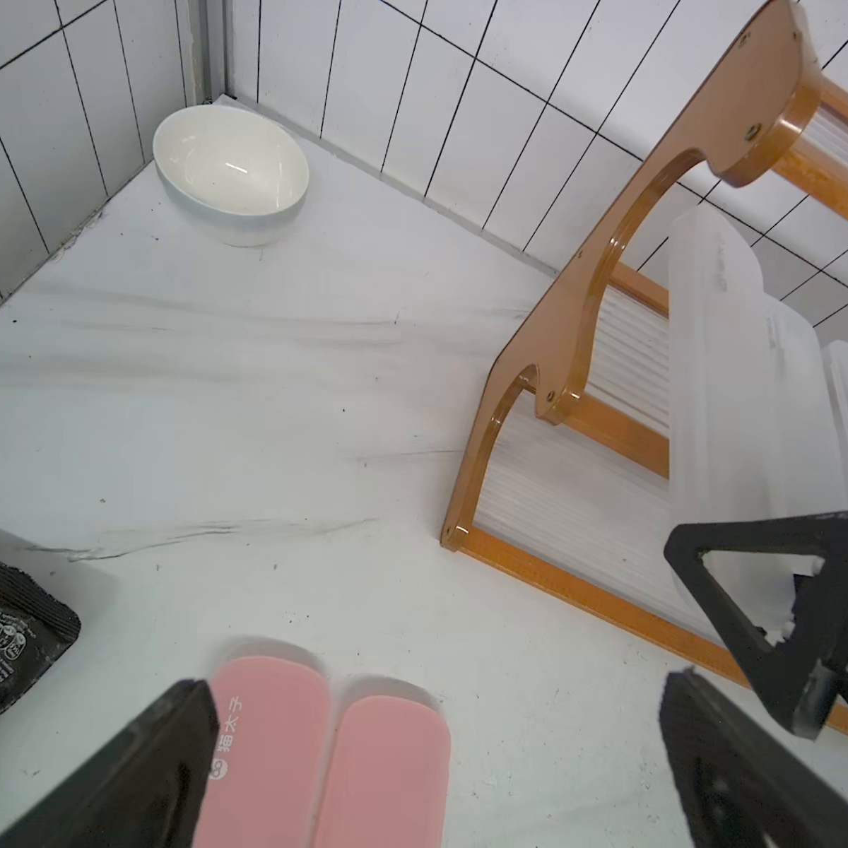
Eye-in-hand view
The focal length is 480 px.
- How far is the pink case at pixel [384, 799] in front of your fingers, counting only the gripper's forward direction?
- Something like 4.1 inches.
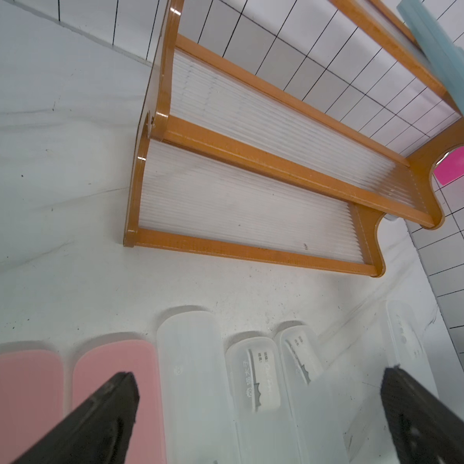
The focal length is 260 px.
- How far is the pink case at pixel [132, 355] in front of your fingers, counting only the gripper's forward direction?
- Something like 4.9 inches.
